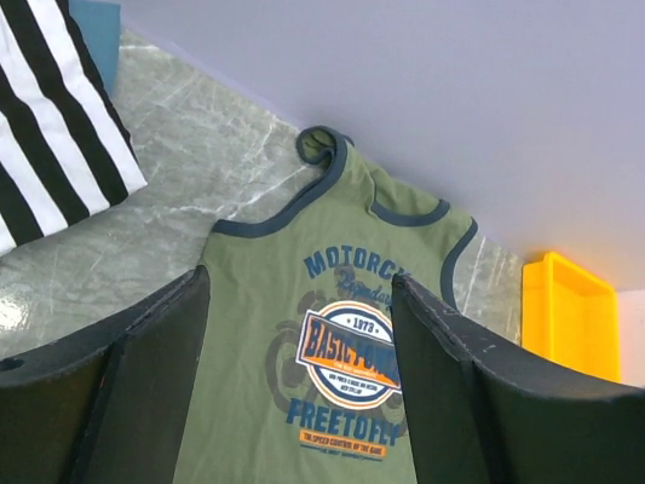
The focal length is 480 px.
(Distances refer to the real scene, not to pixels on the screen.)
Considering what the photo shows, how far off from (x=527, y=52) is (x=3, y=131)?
0.445 m

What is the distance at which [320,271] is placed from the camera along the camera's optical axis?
23.26 inches

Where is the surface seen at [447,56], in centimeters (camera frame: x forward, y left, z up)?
(45.7, -12.2, 18.2)

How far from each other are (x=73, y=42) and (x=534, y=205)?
621 mm

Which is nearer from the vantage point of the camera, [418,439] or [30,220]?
[418,439]

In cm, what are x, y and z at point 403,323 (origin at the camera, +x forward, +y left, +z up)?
(13.3, -2.3, -2.3)

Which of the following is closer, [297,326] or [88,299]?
[88,299]

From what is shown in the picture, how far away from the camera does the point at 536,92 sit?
1.578 feet

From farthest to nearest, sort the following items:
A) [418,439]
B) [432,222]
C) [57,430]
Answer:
[432,222]
[418,439]
[57,430]

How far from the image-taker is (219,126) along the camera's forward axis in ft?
1.785

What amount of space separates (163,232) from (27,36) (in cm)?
20.9

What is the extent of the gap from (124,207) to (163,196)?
43mm

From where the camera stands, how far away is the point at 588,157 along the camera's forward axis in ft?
1.866

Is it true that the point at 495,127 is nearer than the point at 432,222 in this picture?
Yes

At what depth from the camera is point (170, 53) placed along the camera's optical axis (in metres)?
0.520

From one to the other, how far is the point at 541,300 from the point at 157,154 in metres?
0.662

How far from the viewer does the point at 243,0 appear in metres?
0.437

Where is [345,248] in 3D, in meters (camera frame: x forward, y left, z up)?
(0.621, -0.030, -0.008)

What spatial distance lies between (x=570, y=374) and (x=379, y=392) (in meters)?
0.564

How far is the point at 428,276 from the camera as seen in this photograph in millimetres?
710

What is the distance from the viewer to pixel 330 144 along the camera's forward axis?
1.934 ft

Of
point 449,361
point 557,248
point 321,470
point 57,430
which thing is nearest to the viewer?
point 57,430

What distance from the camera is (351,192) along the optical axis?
0.613 m
